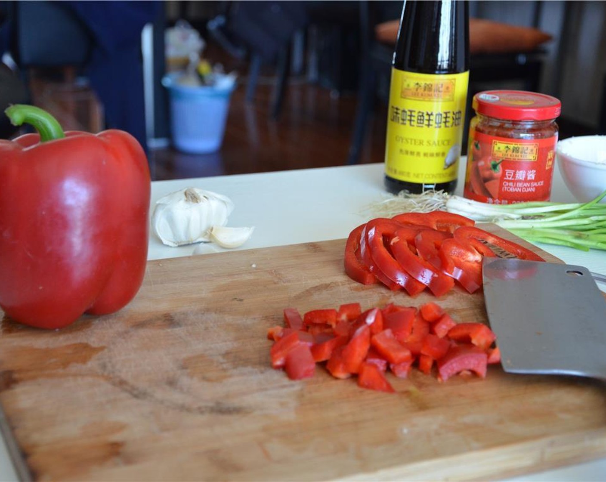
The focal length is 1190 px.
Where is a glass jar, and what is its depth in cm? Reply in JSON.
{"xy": [511, 146], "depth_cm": 88.3}
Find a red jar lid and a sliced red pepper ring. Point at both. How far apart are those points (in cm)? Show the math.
Red jar lid: pixel (516, 105), depth ≈ 88.1 cm
Sliced red pepper ring: pixel (494, 242), depth ≈ 81.8 cm
Offset across the image ≈ 10.4 cm
Depth offset = 88.1 − 81.8 = 6.3 cm
Total distance = √(offset across the image² + depth offset²) = √(10.4² + 6.3²) = 12.2 cm
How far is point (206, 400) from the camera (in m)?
0.66
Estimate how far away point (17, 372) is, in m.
0.68
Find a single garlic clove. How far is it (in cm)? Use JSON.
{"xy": [230, 236], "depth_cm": 85.3}
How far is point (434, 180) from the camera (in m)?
0.94
